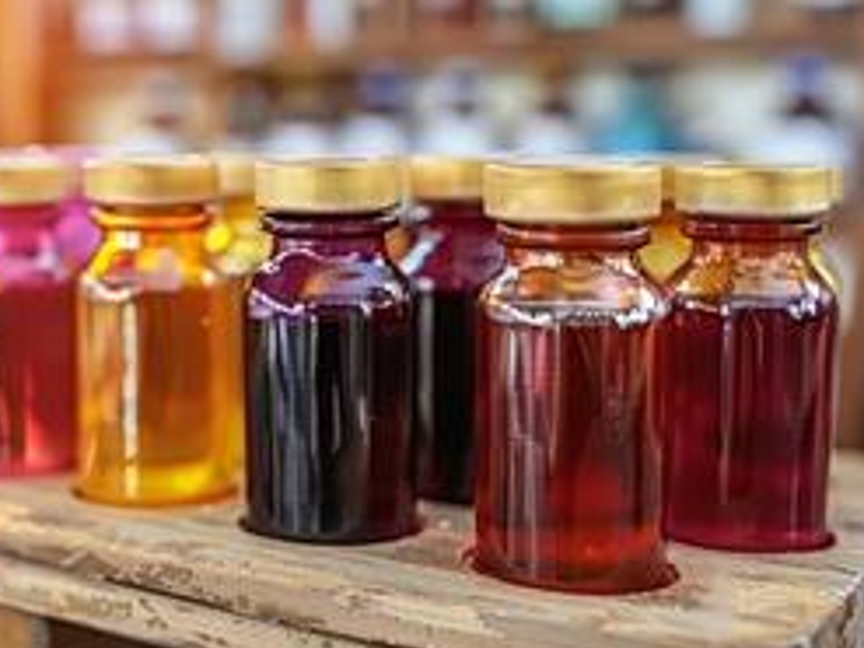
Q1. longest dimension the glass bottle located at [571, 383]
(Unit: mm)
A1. 64

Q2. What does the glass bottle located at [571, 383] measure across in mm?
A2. 26

